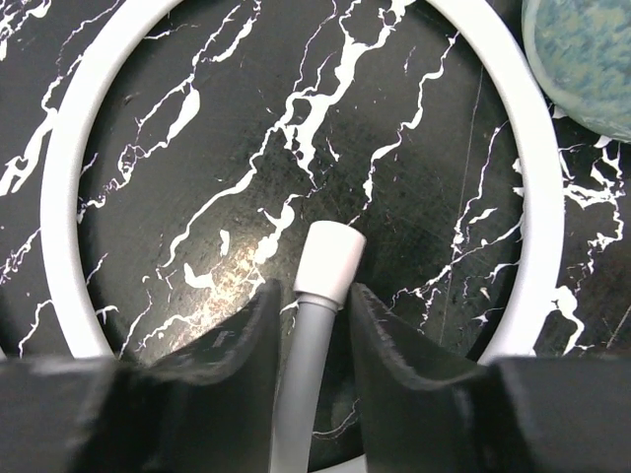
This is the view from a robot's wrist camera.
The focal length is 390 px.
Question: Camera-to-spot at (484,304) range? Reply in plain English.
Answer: The distance between the lens and the spot at (484,304) is 0.16 metres.

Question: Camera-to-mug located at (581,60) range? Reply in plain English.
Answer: The distance between the lens and the mug located at (581,60) is 0.12 metres.

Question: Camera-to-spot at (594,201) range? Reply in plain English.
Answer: The distance between the lens and the spot at (594,201) is 0.16 metres.

